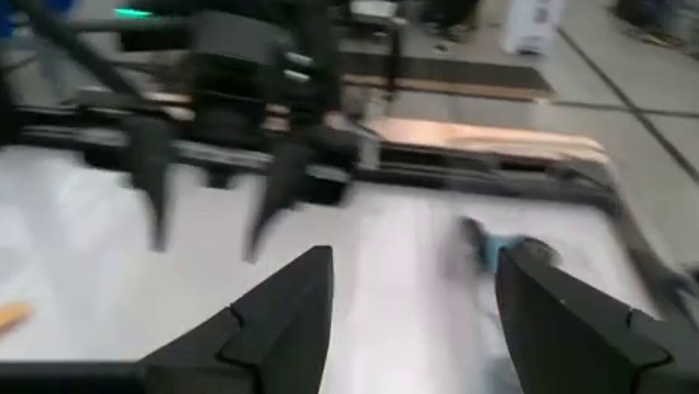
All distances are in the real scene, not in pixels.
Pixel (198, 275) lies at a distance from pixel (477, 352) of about 25.7 cm.
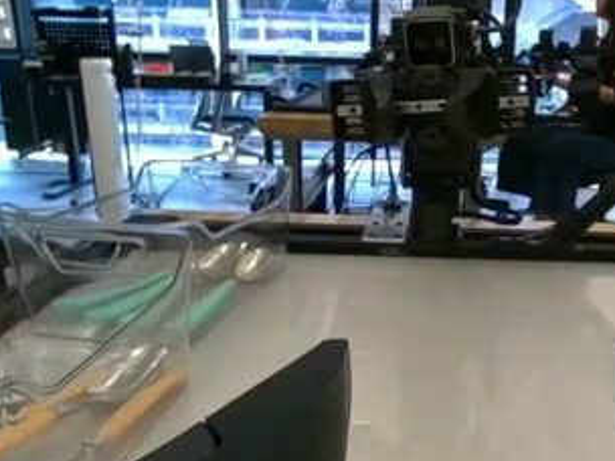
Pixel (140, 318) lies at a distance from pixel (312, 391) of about 44.7 cm.
